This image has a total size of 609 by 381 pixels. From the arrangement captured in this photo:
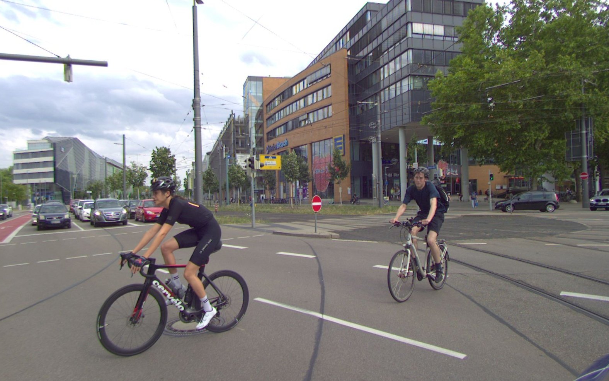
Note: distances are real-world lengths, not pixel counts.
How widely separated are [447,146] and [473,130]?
10.4ft

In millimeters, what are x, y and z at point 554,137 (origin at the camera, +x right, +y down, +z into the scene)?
(25037, -5175, 40626)

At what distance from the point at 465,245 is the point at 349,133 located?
49003mm

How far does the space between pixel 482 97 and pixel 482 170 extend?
40.8 m

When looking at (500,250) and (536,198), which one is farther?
(536,198)

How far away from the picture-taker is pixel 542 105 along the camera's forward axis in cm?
3663

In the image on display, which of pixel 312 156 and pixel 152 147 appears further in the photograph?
pixel 312 156

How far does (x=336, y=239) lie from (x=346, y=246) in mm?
1632

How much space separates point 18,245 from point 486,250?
15393 mm

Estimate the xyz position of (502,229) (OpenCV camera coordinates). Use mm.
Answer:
(7638, 1467, 15498)

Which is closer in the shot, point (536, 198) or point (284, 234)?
point (284, 234)

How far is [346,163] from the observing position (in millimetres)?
59445

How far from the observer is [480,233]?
1457 centimetres

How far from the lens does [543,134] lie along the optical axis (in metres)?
35.6

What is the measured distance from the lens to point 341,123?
197ft

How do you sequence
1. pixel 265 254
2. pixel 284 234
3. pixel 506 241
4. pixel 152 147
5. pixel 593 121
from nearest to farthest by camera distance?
pixel 265 254
pixel 506 241
pixel 284 234
pixel 152 147
pixel 593 121

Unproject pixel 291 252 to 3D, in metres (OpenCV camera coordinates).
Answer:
(-0.37, 1.55, 10.08)

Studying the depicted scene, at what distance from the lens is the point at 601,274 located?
24.1ft

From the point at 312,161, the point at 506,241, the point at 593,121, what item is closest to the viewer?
the point at 506,241

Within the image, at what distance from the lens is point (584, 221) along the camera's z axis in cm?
1807

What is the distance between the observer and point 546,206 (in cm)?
2975

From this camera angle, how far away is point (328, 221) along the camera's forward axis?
2229 cm

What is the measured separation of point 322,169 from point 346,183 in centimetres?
700
